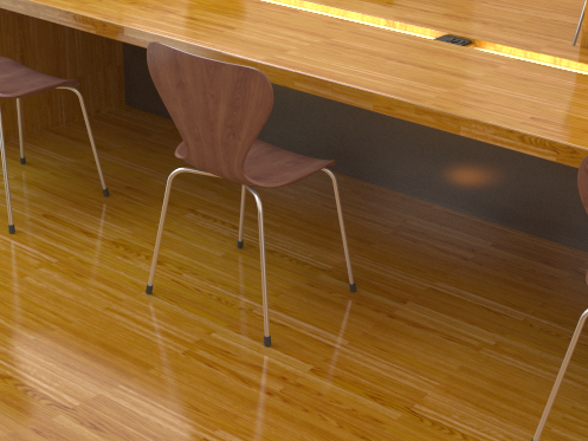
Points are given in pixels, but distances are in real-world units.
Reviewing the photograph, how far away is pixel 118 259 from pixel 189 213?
36 centimetres

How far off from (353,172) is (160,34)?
0.94 meters

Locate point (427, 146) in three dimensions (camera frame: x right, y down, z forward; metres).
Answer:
(0.43, -0.24, 3.35)

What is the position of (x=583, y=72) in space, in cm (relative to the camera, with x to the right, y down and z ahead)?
(79, -40, 279)

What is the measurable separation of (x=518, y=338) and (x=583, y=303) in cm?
29

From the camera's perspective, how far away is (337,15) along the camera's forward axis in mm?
3265

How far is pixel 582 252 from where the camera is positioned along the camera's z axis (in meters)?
3.10

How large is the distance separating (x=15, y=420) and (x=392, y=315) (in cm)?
97

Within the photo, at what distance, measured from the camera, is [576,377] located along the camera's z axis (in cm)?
249

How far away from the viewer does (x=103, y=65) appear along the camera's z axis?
407 cm

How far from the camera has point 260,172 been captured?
8.69 feet

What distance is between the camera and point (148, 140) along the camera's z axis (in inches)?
152

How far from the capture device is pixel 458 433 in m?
2.28

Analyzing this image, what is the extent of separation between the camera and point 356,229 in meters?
3.21

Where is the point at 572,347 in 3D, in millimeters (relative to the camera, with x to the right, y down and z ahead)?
(567, 259, 2107)

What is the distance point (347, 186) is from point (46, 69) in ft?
3.94

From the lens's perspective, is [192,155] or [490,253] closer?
[192,155]

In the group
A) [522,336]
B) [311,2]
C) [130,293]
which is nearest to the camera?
[522,336]

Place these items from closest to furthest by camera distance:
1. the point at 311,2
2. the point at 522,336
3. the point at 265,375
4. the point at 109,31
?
the point at 265,375 < the point at 522,336 < the point at 109,31 < the point at 311,2

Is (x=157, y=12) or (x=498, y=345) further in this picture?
(x=157, y=12)

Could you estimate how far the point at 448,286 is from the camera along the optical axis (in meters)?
2.89

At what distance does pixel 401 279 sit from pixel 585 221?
1.99 ft

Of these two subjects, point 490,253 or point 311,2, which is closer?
point 490,253
